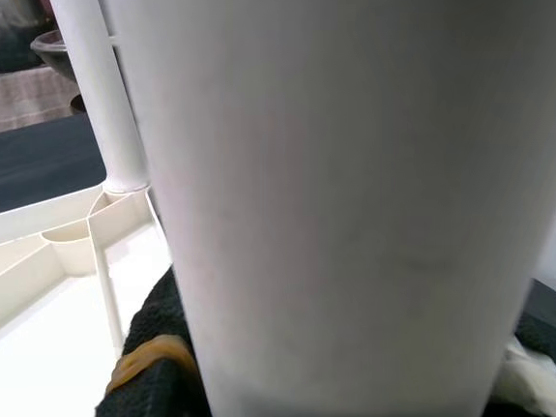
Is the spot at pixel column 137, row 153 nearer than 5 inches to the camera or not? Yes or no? no
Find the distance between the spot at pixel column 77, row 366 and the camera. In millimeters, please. roughly 224 millimeters
